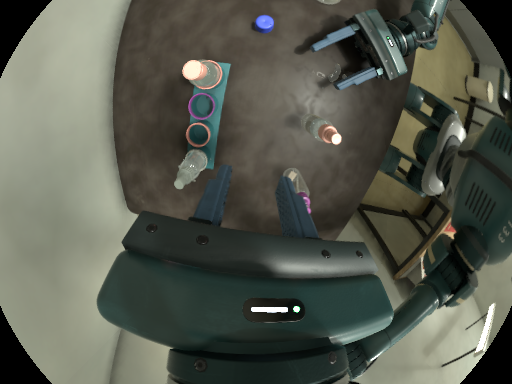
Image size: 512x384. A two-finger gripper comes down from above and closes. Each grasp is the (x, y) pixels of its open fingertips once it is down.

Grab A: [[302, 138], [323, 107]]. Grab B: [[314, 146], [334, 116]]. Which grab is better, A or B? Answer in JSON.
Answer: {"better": "B", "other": "slips"}

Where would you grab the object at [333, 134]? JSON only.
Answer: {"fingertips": [[323, 112], [326, 150]]}

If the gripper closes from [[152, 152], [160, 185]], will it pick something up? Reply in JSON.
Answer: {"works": false, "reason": "misses"}

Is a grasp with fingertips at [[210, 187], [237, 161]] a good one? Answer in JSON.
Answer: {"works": false, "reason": "misses"}

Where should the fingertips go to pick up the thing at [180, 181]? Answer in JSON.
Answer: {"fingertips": [[174, 169], [199, 174]]}

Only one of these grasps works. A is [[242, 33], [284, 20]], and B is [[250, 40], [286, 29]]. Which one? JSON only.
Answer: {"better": "A", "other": "slips"}

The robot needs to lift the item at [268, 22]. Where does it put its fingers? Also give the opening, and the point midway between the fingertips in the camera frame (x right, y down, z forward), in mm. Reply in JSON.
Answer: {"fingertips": [[248, 24], [279, 28]], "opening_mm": 49, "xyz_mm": [12, -261, 174]}

